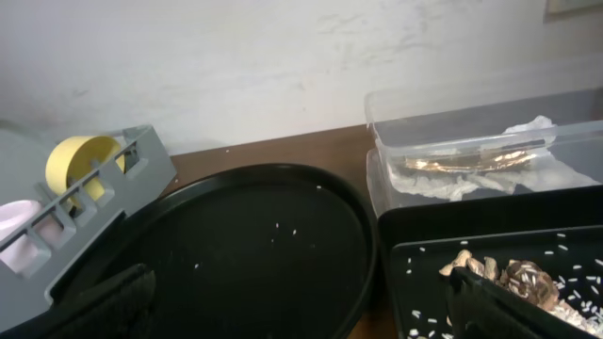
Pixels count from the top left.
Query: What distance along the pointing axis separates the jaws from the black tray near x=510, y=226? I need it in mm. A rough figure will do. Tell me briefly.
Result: 178 millimeters forward.
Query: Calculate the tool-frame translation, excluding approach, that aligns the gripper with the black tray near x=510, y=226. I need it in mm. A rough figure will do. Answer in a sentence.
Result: Shift 207 millimeters to the right and 105 millimeters down.
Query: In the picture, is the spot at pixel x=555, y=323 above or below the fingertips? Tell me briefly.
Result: The spot at pixel x=555, y=323 appears below the fingertips in the picture.
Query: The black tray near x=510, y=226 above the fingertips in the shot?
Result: Yes.
